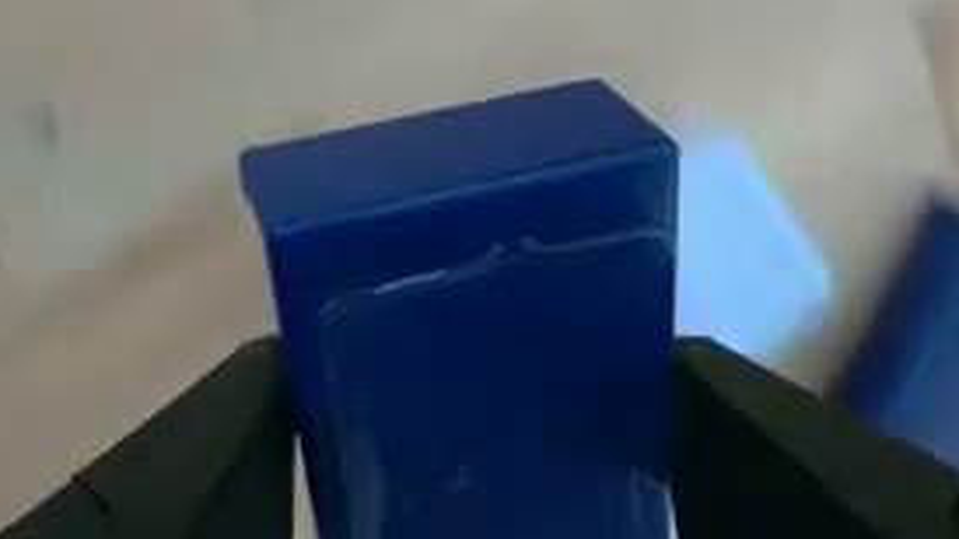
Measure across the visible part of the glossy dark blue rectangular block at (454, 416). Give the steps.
Real size ≈ 3.1 cm
Edge pixels: (304, 446), (665, 376)
Apparent size = √((665 − 304)² + (446 − 376)²) = 368 px
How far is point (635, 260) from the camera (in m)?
0.09
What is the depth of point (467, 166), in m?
0.09
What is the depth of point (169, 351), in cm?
17.0
